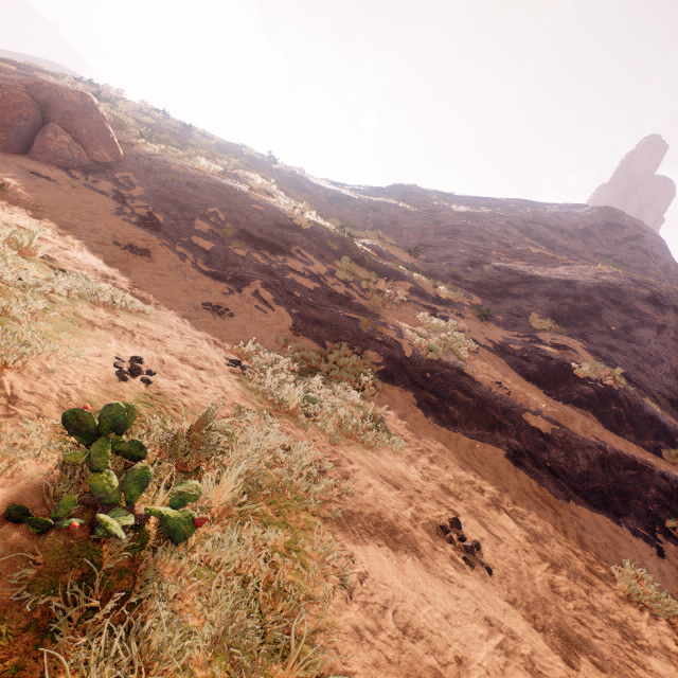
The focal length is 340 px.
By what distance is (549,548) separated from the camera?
4.36m

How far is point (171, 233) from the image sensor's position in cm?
936

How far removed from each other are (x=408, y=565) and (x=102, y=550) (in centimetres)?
219

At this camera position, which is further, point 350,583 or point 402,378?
point 402,378

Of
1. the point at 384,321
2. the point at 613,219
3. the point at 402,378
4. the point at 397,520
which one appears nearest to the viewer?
the point at 397,520

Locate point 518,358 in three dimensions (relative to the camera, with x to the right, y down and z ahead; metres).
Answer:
(5.39, 0.59, 10.17)

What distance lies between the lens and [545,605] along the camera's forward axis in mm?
3229

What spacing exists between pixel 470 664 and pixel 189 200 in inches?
495

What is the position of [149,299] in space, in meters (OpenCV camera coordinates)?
(-3.27, -0.69, 5.86)

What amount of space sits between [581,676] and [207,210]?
12483 millimetres

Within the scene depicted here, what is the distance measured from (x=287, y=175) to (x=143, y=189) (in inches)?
567

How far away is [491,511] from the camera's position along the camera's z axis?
4504 mm

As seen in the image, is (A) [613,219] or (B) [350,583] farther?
(A) [613,219]

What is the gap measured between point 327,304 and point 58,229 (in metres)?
5.91

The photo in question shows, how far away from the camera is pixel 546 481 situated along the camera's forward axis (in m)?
6.16

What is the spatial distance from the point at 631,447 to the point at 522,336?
4942mm

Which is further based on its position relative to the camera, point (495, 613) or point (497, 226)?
point (497, 226)

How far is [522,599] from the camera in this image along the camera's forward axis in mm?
3148

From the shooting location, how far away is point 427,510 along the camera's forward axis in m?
3.77

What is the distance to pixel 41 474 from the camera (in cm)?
190

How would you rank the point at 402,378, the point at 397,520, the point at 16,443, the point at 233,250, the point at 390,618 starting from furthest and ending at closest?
1. the point at 233,250
2. the point at 402,378
3. the point at 397,520
4. the point at 390,618
5. the point at 16,443

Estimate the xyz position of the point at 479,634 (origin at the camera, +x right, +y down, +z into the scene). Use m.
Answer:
(1.01, 2.12, 2.44)

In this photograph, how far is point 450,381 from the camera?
7438mm
